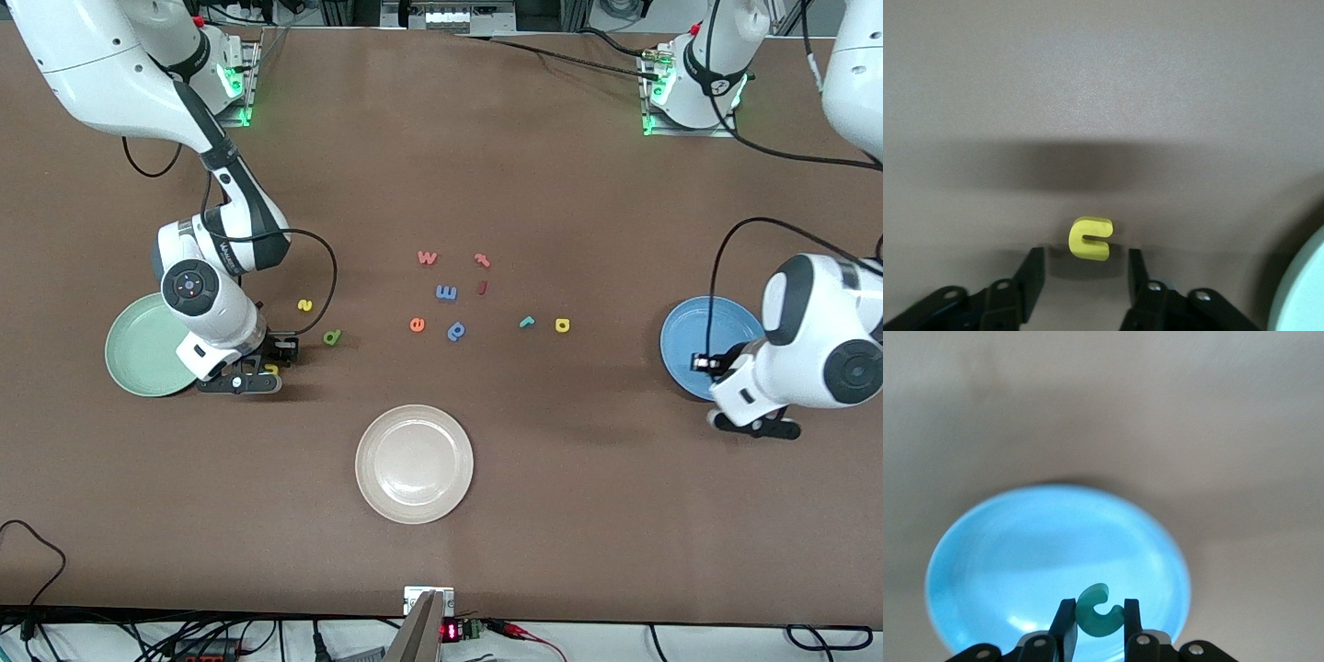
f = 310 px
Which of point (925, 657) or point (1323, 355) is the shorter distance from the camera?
point (1323, 355)

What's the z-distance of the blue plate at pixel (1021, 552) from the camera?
0.25 metres

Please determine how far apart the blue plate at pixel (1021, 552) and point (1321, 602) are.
0.27 metres

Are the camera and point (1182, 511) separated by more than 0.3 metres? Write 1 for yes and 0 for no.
0

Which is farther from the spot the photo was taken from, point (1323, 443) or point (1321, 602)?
point (1321, 602)

